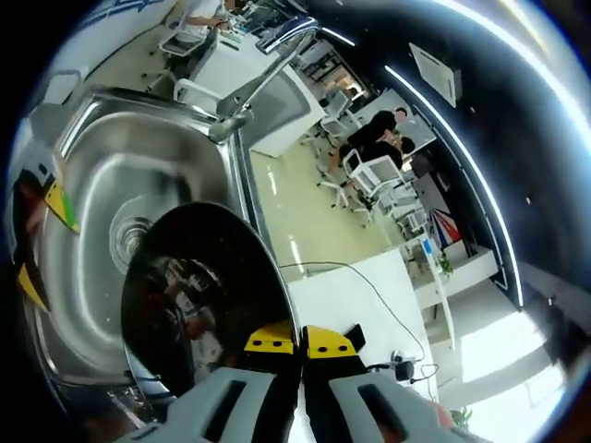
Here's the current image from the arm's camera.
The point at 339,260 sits 2.098 meters from the camera.
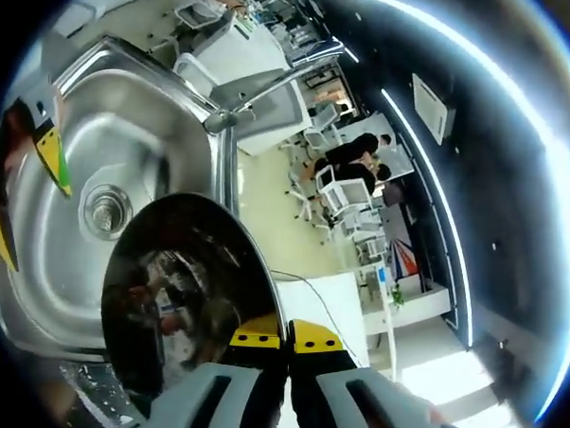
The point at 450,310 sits 3.275 meters from the camera.
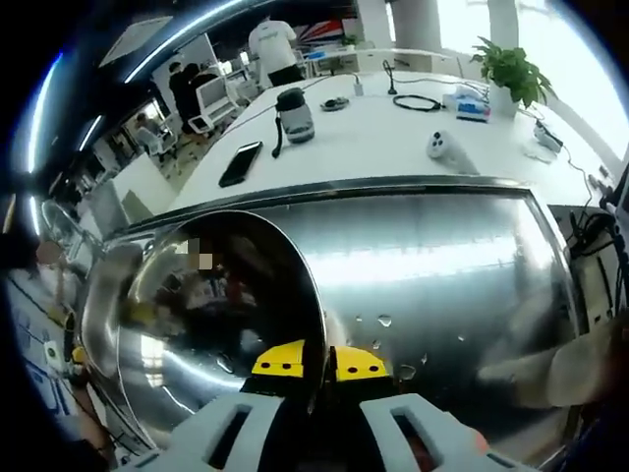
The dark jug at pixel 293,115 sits 0.402 meters from the camera.
